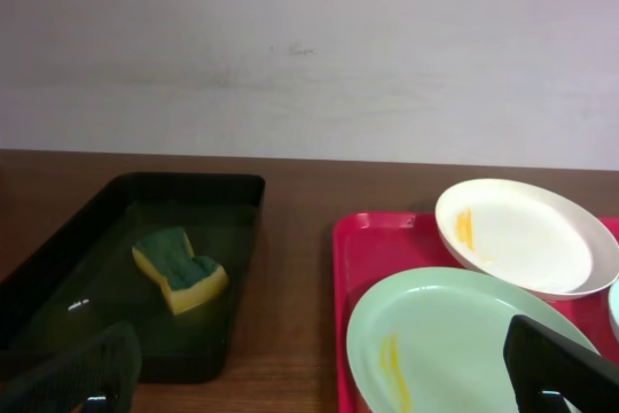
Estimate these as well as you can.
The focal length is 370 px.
Lateral shift needed to align the end effector with the sponge located at (x=190, y=277)?
A. right by 0.118m
B. left by 0.118m
=> B. left by 0.118m
From the tips of the fingers, how far forward along the approach axis is the sponge located at (x=190, y=277)?
A. 0.104m
B. 0.691m
C. 0.196m
D. 0.368m
=> C. 0.196m
